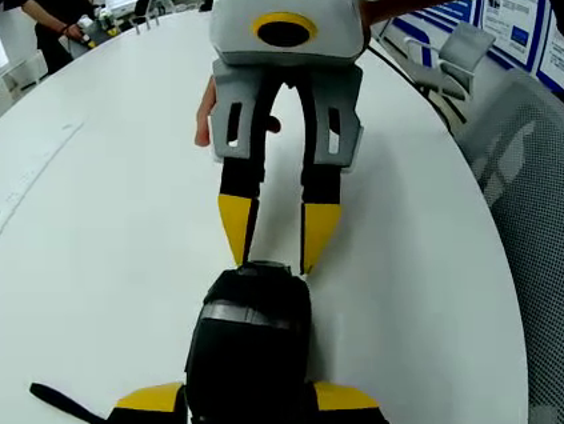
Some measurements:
Input: What is the direct line distance between the spot at <324, 278> and the case at <250, 354>?
A) 2.3 cm B) 7.1 cm C) 12.5 cm D) 4.0 cm
Output: C
Input: How far back from the lens is the case at <250, 354>?
A) 8.7 cm B) 1.9 cm C) 4.1 cm
Output: A
Input: Give me the depth of the spot at <148, 374>.
A) 15.0 cm B) 30.9 cm
Output: A
Input: Is the spot at <155, 140> set back farther from the camera than the spot at <36, 338>?
A) No B) Yes
Output: B
